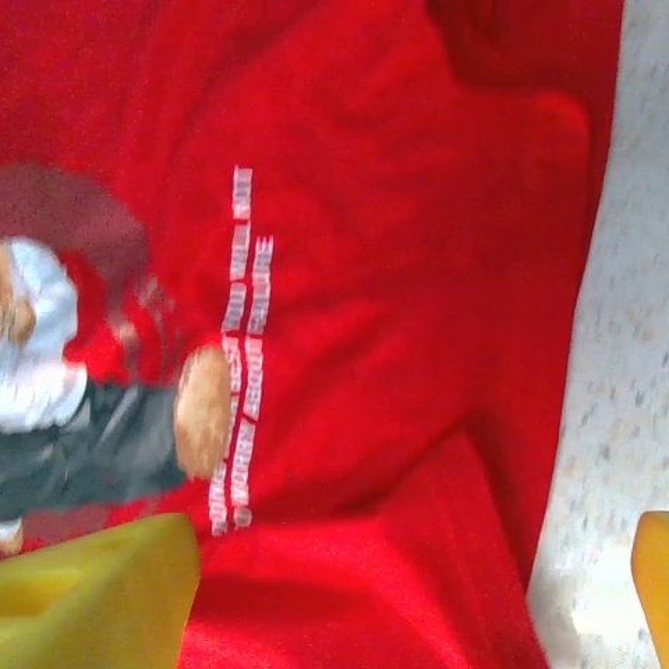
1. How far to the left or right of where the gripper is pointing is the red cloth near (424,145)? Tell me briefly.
Maybe 0.2 in right.
